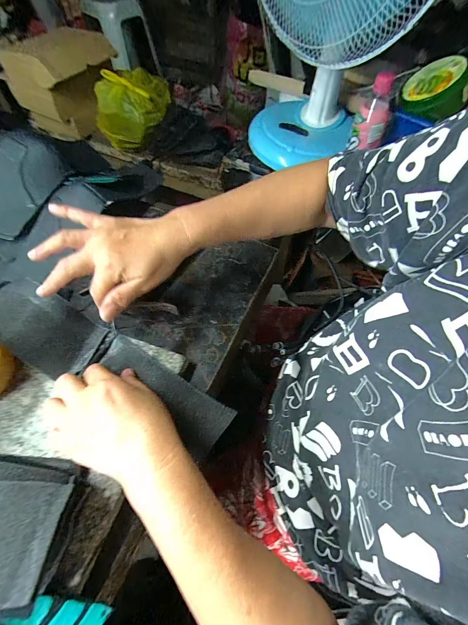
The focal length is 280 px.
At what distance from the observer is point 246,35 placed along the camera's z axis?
1.494 m

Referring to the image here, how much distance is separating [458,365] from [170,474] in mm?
212

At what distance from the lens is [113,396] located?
23.8 centimetres

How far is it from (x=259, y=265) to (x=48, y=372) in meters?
0.297

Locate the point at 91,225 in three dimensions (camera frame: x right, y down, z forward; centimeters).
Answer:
(-15.3, -9.2, 30.7)

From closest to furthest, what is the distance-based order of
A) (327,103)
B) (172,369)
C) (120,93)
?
(172,369)
(327,103)
(120,93)

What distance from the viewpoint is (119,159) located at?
112.6cm

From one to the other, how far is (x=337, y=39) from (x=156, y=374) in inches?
24.95

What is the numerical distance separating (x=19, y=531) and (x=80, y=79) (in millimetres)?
1171

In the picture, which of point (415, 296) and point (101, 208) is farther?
point (101, 208)

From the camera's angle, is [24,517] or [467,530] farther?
[24,517]

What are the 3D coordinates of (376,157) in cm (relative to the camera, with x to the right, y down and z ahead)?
(14.2, -15.3, 27.9)

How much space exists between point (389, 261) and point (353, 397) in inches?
6.03

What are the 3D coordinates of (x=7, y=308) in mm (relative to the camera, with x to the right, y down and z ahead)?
(-257, -3, 323)

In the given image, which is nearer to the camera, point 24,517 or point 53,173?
point 24,517

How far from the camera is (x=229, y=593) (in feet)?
0.606

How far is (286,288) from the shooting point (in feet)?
3.807

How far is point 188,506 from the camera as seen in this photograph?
201mm

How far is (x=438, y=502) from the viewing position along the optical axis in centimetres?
16.3

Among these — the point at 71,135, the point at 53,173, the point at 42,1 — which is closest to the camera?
the point at 53,173

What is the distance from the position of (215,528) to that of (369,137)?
65.5 centimetres

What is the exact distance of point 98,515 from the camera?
0.822 feet

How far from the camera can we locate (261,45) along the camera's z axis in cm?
162.0
